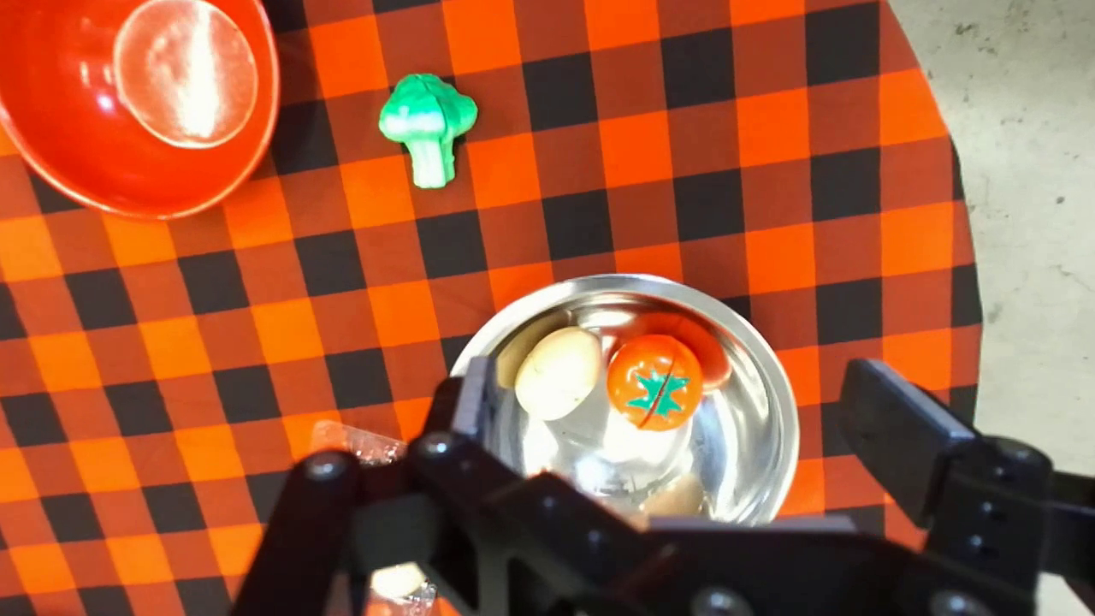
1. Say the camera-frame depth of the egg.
380 mm
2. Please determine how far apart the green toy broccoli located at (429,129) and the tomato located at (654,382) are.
190 mm
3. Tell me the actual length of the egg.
63 mm
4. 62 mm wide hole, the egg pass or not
yep
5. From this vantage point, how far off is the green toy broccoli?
331 mm
